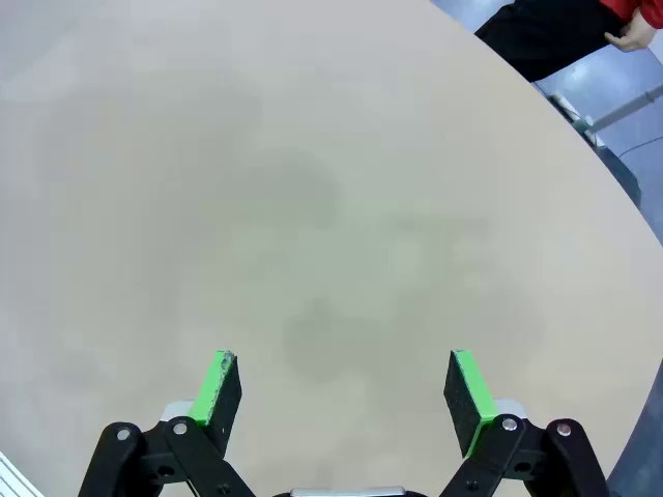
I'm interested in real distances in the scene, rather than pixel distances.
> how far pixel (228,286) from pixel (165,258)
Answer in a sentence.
Taking depth into account, pixel (228,286) and pixel (165,258) are 5.0 cm apart.
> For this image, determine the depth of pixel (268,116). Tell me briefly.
Measured from the camera, pixel (268,116) is 27.1 cm away.
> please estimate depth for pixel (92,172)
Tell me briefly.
Pixel (92,172) appears at a camera distance of 24.3 cm.
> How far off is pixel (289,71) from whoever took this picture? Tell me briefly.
Along the camera's viewing axis, pixel (289,71) is 27.8 cm out.
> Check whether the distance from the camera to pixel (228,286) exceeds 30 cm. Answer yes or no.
no
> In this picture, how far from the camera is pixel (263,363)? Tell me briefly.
The range from the camera to pixel (263,363) is 25.0 cm.
